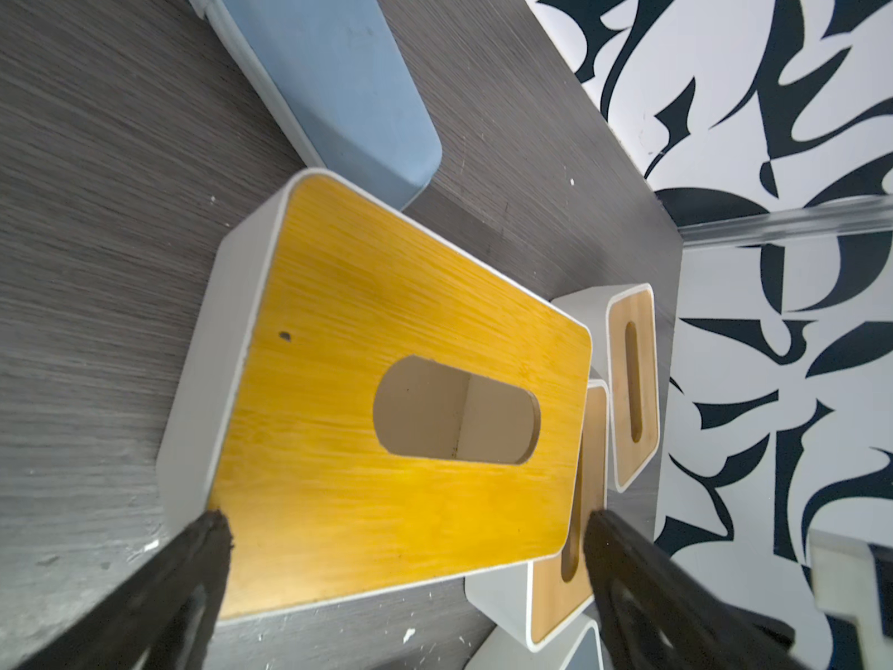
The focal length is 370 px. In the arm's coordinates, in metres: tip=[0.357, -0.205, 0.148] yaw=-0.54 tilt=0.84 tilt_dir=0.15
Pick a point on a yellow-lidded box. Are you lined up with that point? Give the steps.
Yellow-lidded box: pixel (347, 318)
Spot straight below the gripper: (329, 490)
Error right in the image ≈ 0.004 m
Error up in the image ≈ 0.053 m
Image right, in the arm's axes = (cos(yaw), sin(yaw)) = (cos(-0.54), sin(-0.54)) = (0.858, -0.514)
Image up, in the arm's axes = (-sin(yaw), cos(yaw)) = (0.514, 0.858)
Move = error right * image right + error up * image up = 0.004 * (0.858, -0.514) + 0.053 * (0.514, 0.858) = (0.031, 0.043) m
New position = tip + move = (0.357, -0.205) + (0.031, 0.043) = (0.388, -0.162) m
Length of the move = sqrt(0.031^2 + 0.043^2) = 0.053 m
Lined up (within 0.02 m)? 0.053 >= 0.02, so no
